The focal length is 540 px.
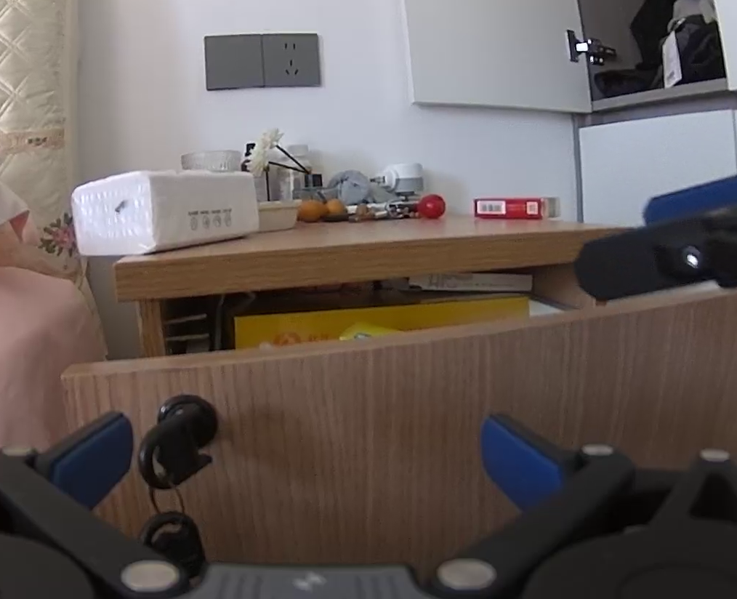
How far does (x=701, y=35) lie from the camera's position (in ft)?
2.120

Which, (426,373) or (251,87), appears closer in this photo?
(426,373)

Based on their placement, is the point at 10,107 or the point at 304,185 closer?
the point at 10,107

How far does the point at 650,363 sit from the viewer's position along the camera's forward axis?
0.250m

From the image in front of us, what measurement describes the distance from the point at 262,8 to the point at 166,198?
0.509 meters

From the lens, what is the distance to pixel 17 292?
40.5 centimetres

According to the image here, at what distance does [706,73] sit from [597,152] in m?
0.254

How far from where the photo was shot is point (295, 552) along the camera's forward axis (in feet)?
0.700

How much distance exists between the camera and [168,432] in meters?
0.164

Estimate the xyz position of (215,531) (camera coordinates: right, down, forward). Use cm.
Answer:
(-6.2, 9.7, 20.2)

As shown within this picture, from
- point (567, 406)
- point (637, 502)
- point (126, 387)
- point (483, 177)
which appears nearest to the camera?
point (637, 502)

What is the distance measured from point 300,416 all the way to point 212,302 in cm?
20.1

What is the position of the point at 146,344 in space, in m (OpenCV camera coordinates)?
(-0.148, 0.031, 0.339)

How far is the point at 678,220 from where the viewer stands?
0.123 meters

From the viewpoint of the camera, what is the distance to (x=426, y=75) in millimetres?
776

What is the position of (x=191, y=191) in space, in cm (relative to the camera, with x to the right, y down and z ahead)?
(-12.8, -7.9, 37.2)

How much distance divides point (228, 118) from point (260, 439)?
626mm

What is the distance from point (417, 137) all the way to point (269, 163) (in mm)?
249

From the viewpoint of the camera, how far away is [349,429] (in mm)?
210

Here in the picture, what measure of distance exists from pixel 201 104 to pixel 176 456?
655 millimetres

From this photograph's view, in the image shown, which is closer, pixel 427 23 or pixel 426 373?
pixel 426 373

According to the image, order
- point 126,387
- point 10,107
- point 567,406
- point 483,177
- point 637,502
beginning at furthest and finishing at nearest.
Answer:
point 483,177
point 10,107
point 567,406
point 126,387
point 637,502

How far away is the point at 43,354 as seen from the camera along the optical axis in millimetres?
368
